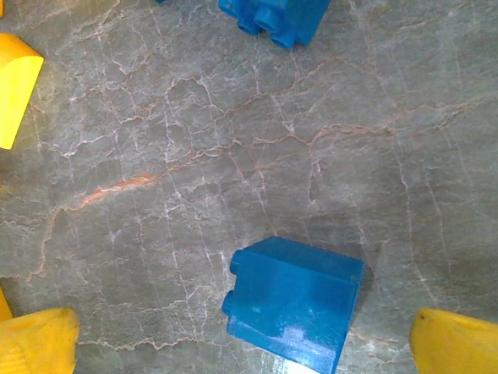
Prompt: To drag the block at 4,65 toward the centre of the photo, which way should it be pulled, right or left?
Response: right

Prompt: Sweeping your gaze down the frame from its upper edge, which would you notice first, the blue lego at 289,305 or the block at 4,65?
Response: the block

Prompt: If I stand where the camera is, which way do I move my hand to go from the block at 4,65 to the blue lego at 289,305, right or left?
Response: right

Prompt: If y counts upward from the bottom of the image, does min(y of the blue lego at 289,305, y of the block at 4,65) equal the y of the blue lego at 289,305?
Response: yes

